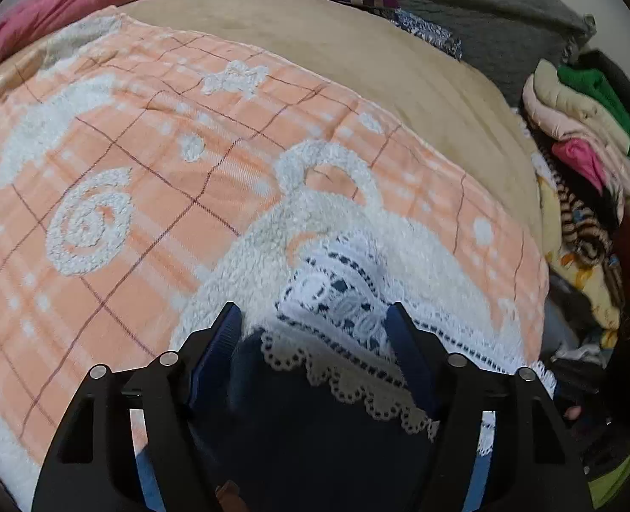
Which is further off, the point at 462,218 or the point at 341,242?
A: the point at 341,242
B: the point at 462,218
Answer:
B
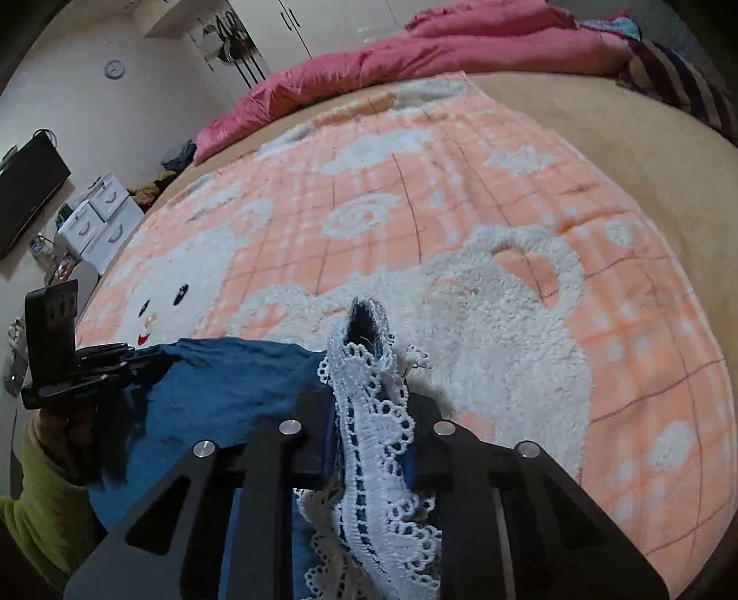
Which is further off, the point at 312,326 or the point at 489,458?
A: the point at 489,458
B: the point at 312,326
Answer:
B
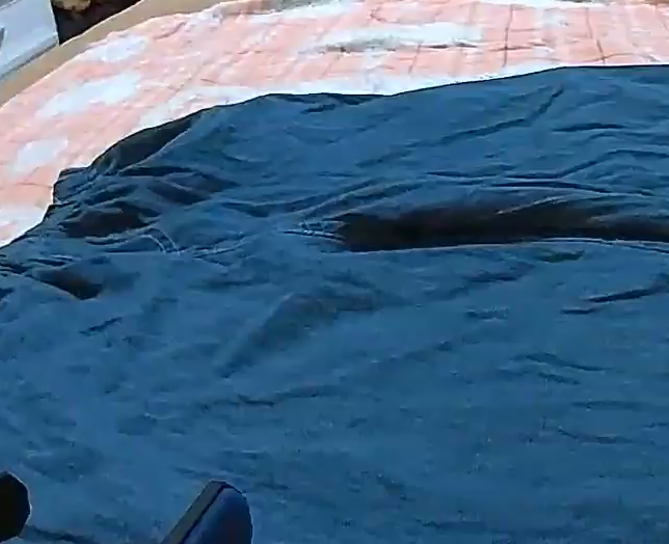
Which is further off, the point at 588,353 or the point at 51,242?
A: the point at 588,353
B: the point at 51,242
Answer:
B
